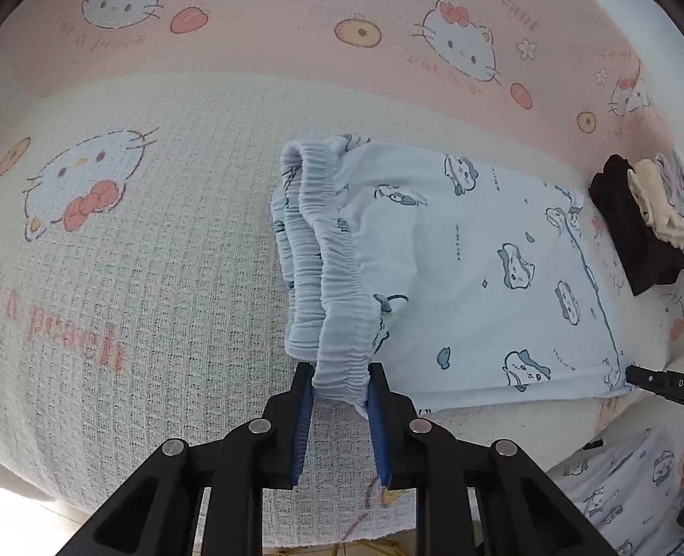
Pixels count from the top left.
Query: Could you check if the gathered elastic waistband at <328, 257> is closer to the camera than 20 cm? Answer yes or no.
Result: Yes
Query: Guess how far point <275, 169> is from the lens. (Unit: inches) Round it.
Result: 7 in
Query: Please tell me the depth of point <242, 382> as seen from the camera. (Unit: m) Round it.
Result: 0.11 m
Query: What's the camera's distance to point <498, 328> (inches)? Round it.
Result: 6 in
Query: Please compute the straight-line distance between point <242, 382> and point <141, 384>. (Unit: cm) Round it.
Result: 5 cm
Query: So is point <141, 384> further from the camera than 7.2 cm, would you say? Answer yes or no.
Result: Yes
